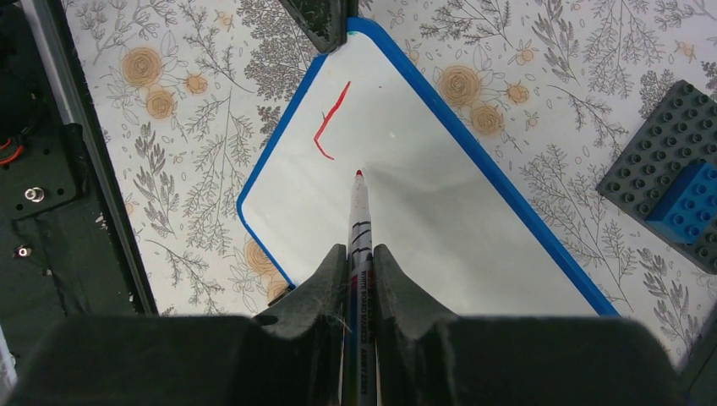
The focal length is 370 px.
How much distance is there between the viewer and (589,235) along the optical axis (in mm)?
335

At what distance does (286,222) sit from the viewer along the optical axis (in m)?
0.269

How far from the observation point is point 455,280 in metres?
0.191

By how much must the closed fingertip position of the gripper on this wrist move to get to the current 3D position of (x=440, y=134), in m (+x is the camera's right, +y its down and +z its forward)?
(0.035, -0.050, 0.009)

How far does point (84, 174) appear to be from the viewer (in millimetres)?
342

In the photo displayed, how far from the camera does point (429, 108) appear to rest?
0.514 ft

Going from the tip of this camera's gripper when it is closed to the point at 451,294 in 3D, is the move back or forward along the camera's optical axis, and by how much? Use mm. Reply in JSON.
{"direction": "forward", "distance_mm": 49}

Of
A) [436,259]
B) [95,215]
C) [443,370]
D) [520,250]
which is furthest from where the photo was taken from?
[95,215]

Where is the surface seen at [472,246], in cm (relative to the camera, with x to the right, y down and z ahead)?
(5.3, 1.9, 17.5)

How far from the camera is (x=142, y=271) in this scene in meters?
0.340

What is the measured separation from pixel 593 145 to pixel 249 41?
339mm

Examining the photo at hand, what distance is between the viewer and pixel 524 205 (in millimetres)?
153

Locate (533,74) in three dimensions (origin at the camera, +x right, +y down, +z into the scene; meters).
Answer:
(0.162, -0.126, 0.342)

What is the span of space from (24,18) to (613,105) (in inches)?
22.37

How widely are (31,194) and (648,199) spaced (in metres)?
0.563

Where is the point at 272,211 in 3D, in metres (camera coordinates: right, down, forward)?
(-0.067, 0.003, 0.273)

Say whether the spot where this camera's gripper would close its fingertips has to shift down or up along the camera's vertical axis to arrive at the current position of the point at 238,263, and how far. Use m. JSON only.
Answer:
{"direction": "down", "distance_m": 0.034}

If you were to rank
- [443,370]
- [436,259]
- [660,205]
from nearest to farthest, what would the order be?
[443,370] < [436,259] < [660,205]

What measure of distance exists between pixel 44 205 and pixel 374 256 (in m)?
0.363

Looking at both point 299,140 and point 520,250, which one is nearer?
point 520,250

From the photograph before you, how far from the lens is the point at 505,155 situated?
0.339 meters

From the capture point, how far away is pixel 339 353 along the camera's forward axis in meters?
0.101

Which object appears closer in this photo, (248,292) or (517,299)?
(517,299)

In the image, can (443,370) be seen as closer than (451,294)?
Yes

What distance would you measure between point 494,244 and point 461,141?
50mm

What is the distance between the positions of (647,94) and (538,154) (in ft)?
0.390

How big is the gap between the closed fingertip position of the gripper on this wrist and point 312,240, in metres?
0.117
